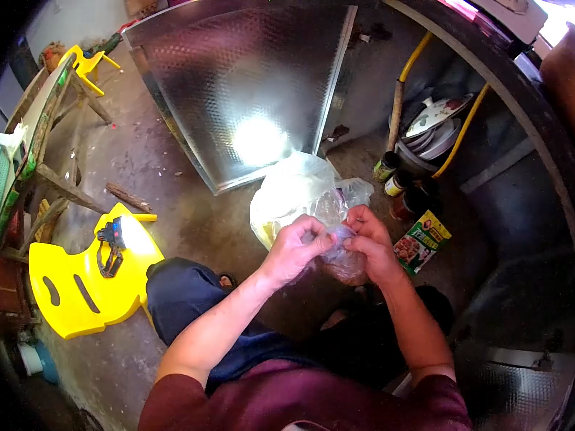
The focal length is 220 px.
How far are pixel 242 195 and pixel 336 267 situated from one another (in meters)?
0.60

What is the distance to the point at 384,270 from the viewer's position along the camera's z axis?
28.8 centimetres

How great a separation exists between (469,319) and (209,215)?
3.546ft

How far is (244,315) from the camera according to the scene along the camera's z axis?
0.29 meters

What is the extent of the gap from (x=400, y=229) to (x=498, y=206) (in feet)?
1.50

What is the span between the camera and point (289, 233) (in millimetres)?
315

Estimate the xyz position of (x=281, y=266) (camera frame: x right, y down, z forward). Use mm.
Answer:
(-9, 69, 294)

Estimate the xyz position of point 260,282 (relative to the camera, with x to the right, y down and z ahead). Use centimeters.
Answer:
(-3.8, 9.1, 29.1)

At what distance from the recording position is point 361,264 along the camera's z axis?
0.32 meters

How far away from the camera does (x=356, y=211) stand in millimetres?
320

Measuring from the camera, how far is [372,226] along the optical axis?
0.31m

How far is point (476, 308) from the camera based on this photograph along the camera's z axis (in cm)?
52.9

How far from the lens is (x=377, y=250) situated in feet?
0.94

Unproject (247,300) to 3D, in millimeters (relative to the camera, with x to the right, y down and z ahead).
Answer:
(-57, 119, 291)

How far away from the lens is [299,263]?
29.4 cm
